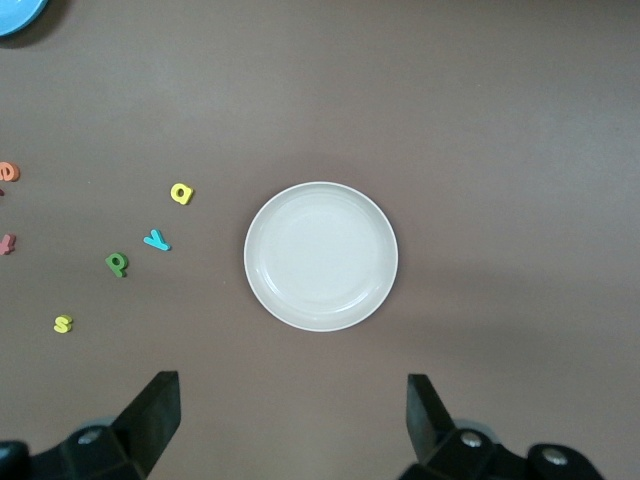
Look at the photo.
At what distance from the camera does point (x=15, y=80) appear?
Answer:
Looks like 503 mm.
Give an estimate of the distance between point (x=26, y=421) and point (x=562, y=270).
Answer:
About 823 mm, straight-line.
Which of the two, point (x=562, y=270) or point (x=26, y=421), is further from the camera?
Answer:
That's point (x=26, y=421).
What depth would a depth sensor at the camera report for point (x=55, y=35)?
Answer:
It's 490 mm away.
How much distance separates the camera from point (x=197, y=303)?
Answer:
The depth is 548 mm.
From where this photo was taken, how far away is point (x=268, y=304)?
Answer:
521 mm, roughly.
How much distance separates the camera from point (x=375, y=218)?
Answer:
It's roughly 497 mm from the lens.
